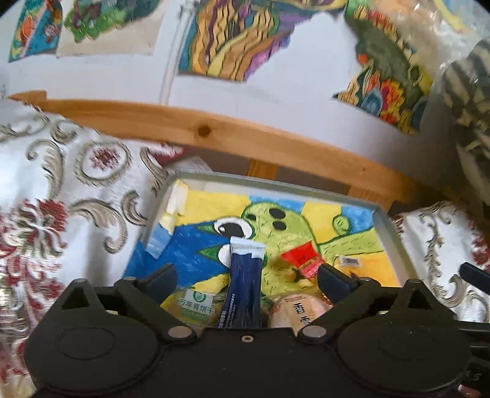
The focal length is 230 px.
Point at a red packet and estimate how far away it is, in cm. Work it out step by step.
Pixel: (303, 256)
Edges: (295, 247), (314, 276)
Size in pixels = √((314 − 295)² + (276 − 247)²) = 35 px
Real size ≈ 4.0 cm
Depth = focal length × real size ÷ size in pixels = 230 × 4.0 ÷ 35 = 26.3 cm
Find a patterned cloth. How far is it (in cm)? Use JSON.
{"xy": [79, 191], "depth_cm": 18.7}
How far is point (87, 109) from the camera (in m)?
0.292
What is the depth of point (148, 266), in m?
0.215
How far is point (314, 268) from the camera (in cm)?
25.1
